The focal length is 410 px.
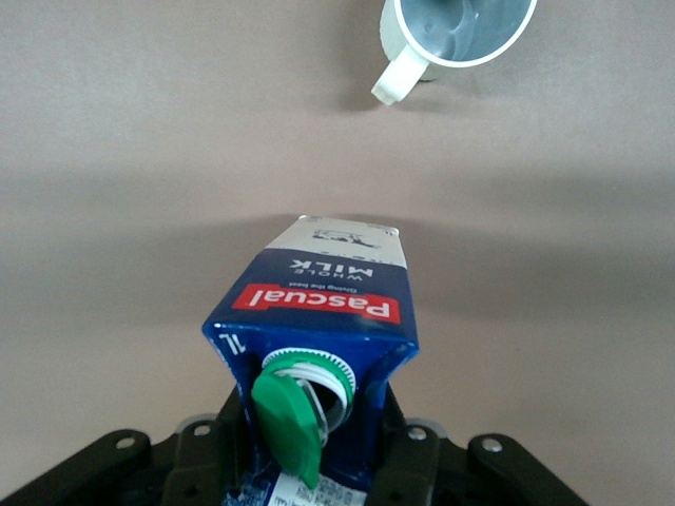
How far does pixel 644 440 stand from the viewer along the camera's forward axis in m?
0.43

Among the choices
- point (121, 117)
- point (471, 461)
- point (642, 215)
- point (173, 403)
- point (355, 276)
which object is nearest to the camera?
point (471, 461)

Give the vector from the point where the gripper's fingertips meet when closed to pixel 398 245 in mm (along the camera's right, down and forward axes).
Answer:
(40, -69, 47)

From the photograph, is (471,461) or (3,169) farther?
(3,169)

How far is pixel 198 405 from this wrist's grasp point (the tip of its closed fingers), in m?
0.29

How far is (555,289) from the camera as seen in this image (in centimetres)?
37.8

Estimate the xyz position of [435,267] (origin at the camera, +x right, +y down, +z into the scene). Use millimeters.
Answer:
(85, 9, 370)

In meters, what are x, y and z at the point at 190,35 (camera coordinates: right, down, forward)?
(-0.117, -0.173, 0.315)

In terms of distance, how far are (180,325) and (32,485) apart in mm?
304

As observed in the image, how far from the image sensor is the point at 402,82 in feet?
0.82

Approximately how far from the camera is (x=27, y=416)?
1.349ft

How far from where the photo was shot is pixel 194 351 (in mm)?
392

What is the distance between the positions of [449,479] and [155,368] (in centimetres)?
36.2

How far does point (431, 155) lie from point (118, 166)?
26.4cm

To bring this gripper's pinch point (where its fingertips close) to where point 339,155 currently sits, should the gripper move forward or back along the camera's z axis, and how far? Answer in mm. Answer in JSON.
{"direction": "forward", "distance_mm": 178}

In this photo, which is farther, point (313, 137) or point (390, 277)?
point (313, 137)

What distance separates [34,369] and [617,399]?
0.58 meters

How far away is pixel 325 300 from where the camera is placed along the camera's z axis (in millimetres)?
136

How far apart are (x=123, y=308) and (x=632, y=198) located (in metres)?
0.47

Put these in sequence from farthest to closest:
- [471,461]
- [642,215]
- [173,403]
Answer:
1. [173,403]
2. [642,215]
3. [471,461]

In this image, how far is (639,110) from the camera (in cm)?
33.4

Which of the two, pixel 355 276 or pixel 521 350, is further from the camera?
pixel 521 350

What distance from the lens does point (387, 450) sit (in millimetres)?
112

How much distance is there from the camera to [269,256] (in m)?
0.17

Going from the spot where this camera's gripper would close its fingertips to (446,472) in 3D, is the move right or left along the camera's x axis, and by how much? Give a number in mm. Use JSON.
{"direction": "right", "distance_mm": 38}

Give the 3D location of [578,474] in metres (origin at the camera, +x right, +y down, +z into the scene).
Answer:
(0.257, 0.236, 0.439)

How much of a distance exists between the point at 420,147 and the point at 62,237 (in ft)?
1.06
